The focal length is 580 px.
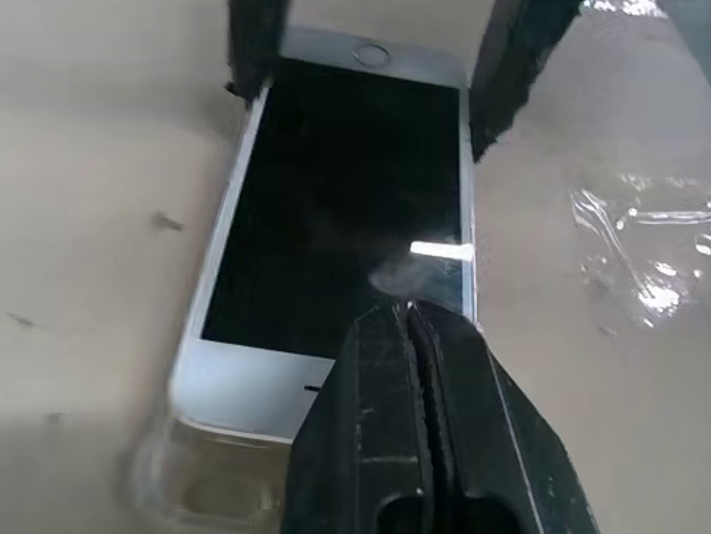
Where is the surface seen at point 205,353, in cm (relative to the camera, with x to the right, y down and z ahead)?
(-2.7, 1.5, 10.1)

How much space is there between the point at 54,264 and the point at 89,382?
2.9 cm

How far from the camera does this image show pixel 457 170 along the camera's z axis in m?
0.136

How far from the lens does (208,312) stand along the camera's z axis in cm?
10.6

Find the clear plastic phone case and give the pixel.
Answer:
[199, 482]

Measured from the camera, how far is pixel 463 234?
126 mm

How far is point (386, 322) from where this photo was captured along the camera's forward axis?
8.8 cm

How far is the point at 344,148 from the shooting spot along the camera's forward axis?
134 mm

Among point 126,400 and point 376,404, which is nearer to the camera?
point 376,404

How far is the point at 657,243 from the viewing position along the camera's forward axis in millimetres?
148

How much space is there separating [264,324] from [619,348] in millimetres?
77

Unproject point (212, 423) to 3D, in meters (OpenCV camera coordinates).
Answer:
(-0.024, 0.026, 0.094)

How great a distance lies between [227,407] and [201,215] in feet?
0.168

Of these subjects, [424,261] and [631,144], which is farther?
[631,144]

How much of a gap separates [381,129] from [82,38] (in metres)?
0.090

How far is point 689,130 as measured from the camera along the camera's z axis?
0.595 ft

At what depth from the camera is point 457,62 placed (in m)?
0.161

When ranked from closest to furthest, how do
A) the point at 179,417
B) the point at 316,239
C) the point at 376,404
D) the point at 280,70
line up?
the point at 376,404 < the point at 179,417 < the point at 316,239 < the point at 280,70
